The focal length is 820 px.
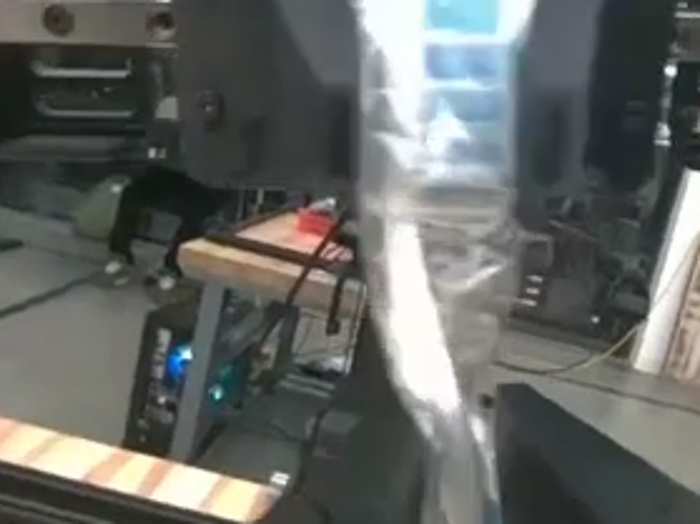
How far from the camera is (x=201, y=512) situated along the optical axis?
723mm

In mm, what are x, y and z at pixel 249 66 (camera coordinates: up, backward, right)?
(32, -136, -16)

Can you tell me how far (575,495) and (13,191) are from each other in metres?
5.224

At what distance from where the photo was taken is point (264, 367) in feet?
9.867

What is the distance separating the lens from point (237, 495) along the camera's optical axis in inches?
30.31

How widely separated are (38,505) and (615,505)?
701 millimetres

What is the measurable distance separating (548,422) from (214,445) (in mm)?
2627

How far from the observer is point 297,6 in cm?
12.6

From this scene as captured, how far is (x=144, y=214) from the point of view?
14.732 feet

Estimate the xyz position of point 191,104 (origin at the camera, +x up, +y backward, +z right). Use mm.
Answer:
(28, -148, -28)

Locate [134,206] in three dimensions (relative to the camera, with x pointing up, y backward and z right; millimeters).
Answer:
(299, -4493, -1168)

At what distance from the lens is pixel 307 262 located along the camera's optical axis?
2100 millimetres

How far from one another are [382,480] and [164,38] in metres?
0.121

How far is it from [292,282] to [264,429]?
971 mm

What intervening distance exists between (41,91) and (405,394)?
0.388ft

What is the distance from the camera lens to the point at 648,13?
0.134 m

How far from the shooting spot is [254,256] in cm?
206.7

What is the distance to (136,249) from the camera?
4.569 m
